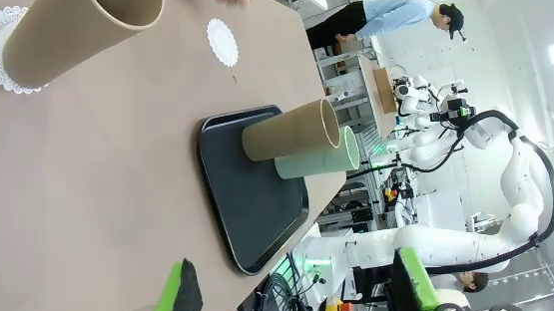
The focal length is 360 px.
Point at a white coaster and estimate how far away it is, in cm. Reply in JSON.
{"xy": [224, 45], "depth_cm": 66.2}
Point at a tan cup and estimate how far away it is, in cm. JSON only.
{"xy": [66, 37], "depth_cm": 23.1}
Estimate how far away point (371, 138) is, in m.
2.65
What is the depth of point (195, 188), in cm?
50.2
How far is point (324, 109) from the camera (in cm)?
62.2
